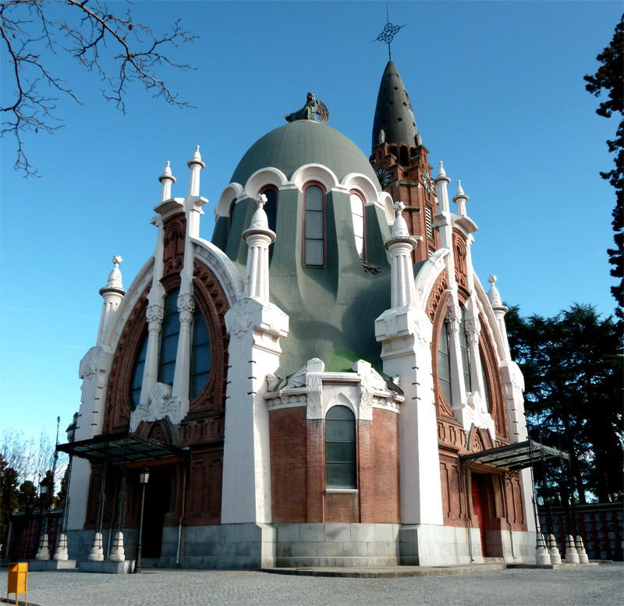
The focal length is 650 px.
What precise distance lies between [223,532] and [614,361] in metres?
27.4

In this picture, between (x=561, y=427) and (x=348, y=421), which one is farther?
(x=561, y=427)

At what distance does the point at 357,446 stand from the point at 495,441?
9.23 m

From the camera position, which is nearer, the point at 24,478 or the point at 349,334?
the point at 349,334

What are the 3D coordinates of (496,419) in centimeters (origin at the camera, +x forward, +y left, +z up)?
(2841, -811, -511)

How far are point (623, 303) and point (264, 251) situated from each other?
39.7 feet

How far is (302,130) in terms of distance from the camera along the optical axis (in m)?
31.0

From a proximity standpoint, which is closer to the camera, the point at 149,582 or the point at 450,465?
the point at 149,582

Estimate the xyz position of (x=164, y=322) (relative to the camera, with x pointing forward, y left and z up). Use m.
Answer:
(26.70, 6.08, -0.81)

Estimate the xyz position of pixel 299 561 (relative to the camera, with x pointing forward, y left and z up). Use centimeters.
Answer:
(1953, 39, -781)

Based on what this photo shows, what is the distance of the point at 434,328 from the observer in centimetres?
2558

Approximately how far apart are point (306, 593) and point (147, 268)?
61.3 ft

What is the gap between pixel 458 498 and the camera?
23.5 metres

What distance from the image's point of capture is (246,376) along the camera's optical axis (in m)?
21.7

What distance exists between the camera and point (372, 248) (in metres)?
29.7

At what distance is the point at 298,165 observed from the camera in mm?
29562

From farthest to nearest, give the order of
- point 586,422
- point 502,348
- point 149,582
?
point 586,422
point 502,348
point 149,582

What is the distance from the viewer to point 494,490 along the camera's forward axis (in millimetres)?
26328

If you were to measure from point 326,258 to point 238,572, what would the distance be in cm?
1417

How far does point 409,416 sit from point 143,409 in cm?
1015

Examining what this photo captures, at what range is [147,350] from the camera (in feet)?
86.7

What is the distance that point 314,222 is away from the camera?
29.2 meters

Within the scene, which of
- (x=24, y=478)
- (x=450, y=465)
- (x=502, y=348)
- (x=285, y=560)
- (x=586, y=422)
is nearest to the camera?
(x=285, y=560)
